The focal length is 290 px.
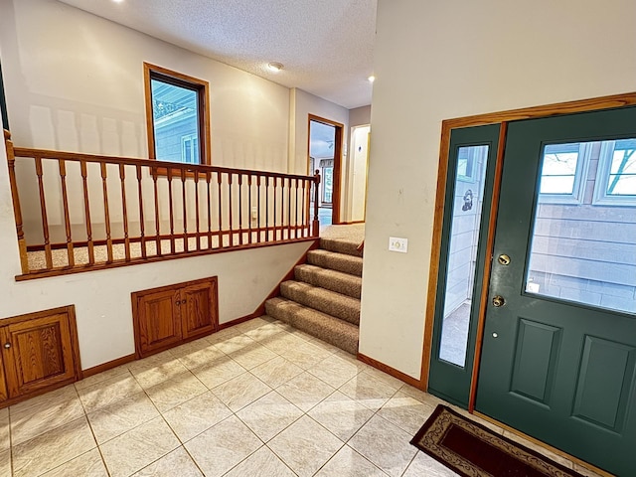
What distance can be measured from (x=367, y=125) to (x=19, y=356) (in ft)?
19.7

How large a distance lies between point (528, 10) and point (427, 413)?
8.55ft

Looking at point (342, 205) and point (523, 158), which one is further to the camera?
point (342, 205)

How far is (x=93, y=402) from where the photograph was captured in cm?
208

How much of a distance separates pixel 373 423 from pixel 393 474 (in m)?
0.37

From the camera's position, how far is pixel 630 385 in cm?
153

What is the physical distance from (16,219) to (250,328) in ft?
7.28

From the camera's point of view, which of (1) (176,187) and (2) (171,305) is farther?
(1) (176,187)

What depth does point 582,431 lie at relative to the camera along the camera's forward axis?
167 cm

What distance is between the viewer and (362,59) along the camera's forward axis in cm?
368

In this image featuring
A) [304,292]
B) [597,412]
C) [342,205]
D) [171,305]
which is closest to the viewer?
[597,412]

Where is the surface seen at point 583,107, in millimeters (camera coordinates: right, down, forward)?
(1401, -689, 1517)

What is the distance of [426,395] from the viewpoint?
7.39 feet

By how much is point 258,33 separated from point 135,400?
12.0ft

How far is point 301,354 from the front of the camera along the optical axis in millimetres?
2820

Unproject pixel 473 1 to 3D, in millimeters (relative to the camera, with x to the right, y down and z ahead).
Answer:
(978, -1490, 1810)

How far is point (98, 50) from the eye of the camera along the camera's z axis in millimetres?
3037

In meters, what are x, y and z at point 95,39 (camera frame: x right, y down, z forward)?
(-2.32, -2.08, 3.01)

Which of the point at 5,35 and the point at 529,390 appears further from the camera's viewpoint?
the point at 5,35

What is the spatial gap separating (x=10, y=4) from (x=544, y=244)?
4.71 metres

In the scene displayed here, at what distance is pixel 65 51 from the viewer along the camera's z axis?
2.86 meters

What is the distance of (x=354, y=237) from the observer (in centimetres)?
444

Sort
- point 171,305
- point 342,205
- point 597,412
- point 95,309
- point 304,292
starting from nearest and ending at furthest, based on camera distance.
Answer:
point 597,412 → point 95,309 → point 171,305 → point 304,292 → point 342,205
